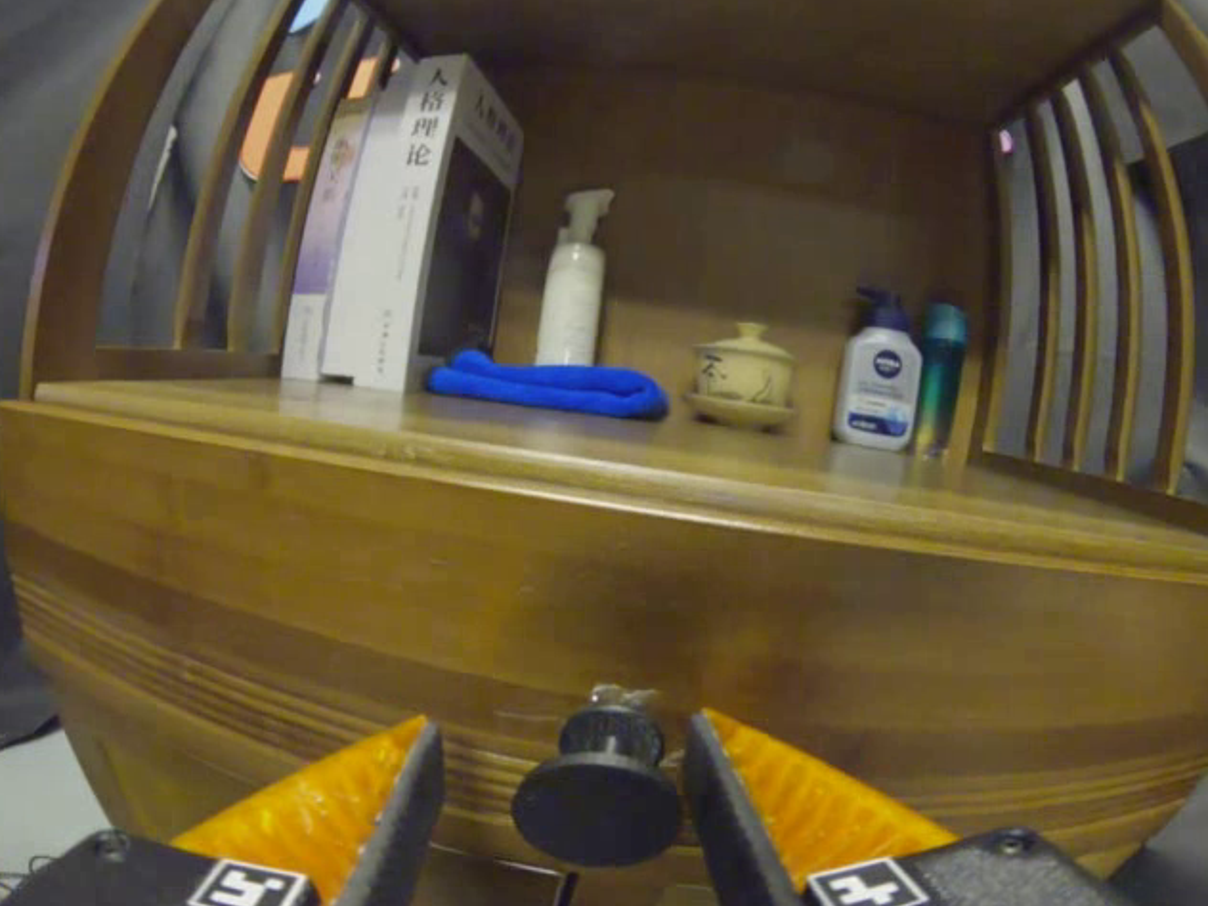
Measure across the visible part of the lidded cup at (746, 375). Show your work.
True size: about 7.1 cm
Edges: (696, 368), (795, 382)
Apparent size = sqrt((795 - 696)^2 + (382 - 368)^2) = 100 px
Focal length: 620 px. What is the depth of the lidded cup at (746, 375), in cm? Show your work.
Depth = focal length * true size / apparent size = 620 * 7.1 / 100 = 44.0 cm
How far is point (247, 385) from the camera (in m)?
0.29
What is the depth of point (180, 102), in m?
0.82
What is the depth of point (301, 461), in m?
0.15
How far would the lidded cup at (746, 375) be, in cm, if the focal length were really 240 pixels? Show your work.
Depth = focal length * true size / apparent size = 240 * 7.1 / 100 = 17.0 cm
